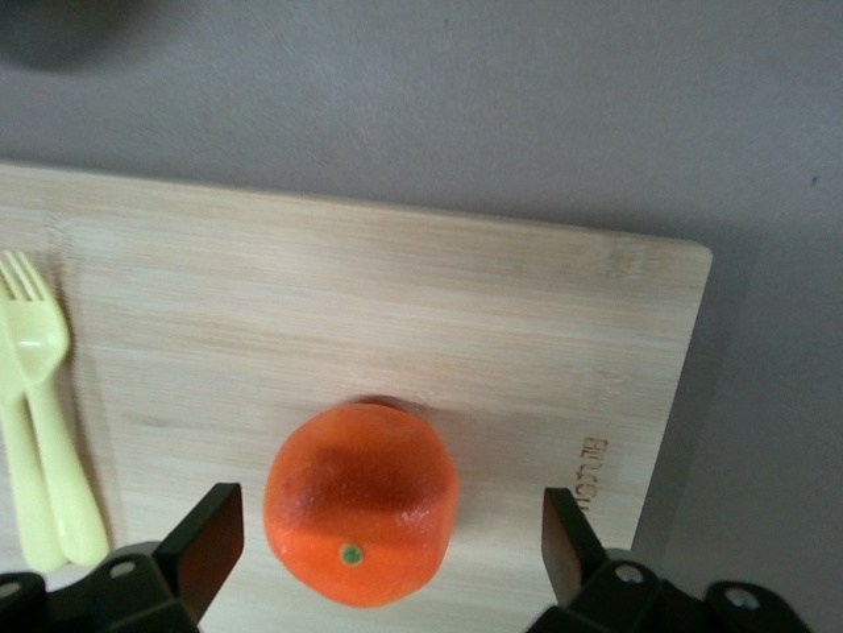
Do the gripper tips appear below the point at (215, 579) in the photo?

No.

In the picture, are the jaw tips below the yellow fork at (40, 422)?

Yes.

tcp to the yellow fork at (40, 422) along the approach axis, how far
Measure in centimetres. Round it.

The yellow fork at (40, 422): 6 centimetres.

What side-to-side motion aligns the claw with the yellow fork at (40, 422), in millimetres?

For the yellow fork at (40, 422): 163 millimetres left.

